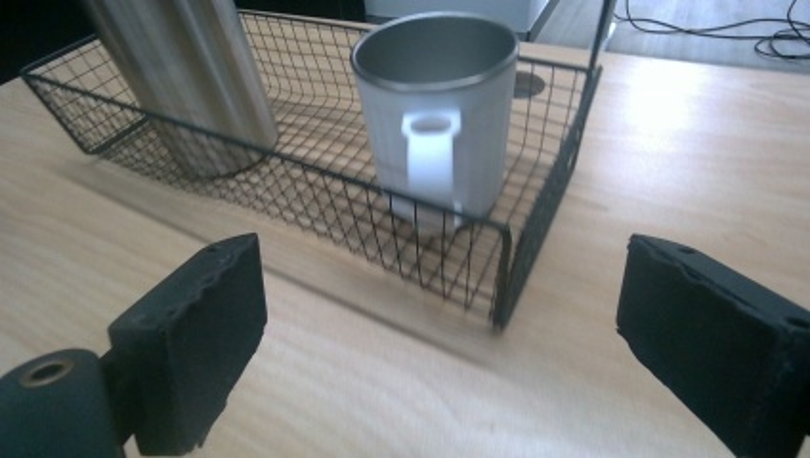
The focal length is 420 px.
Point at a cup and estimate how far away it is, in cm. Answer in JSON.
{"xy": [434, 62], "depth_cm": 26.1}
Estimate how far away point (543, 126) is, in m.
0.331
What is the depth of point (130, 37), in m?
0.244
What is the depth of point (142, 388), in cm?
6.0
